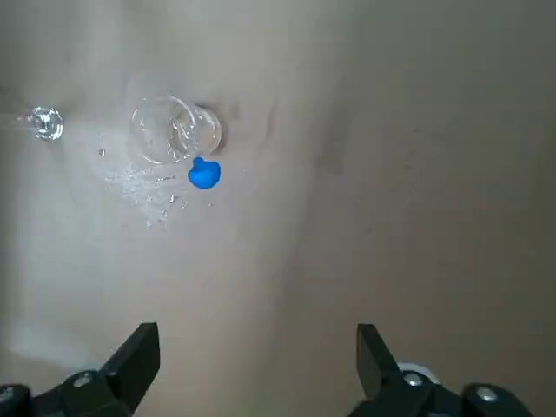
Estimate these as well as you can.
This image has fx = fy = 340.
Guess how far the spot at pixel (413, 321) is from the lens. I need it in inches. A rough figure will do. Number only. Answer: 22
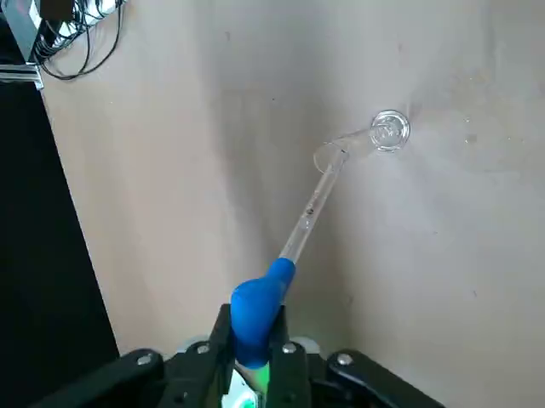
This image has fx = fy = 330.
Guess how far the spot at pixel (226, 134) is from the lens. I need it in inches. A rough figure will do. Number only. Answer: 27
